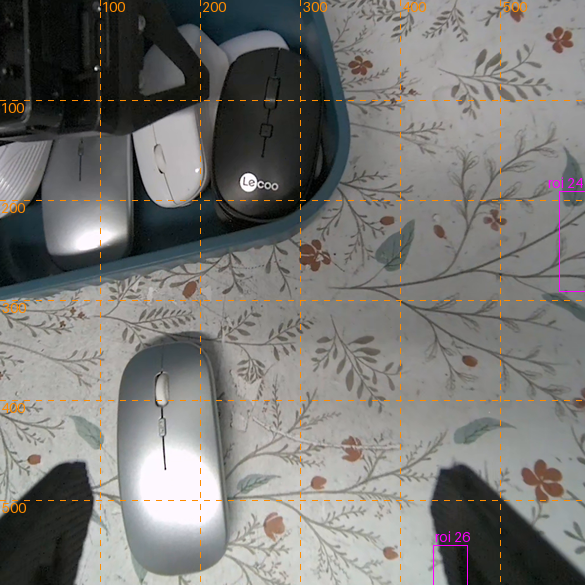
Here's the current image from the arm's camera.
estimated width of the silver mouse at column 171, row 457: 5.5cm.
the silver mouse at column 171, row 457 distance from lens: 22.3cm.
